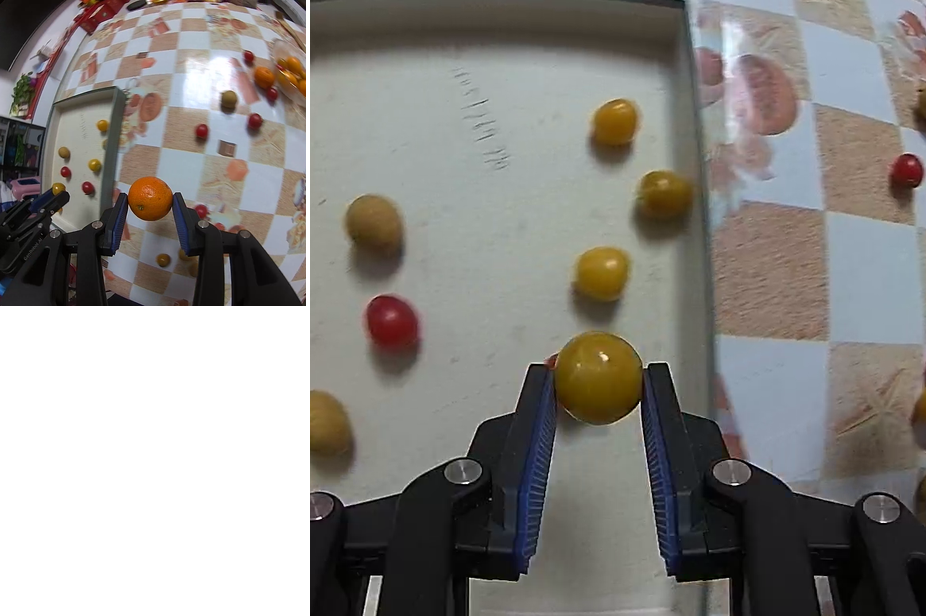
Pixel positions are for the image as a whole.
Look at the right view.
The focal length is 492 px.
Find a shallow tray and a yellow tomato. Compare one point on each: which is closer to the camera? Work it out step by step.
Shallow tray: pixel (693, 218), depth ≈ 20.4 cm
Yellow tomato: pixel (598, 376), depth ≈ 11.2 cm
Compare the depths: 11.2 < 20.4
Closer to the camera: yellow tomato
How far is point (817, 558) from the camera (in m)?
0.064
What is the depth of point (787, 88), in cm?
25.1
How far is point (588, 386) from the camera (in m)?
0.111
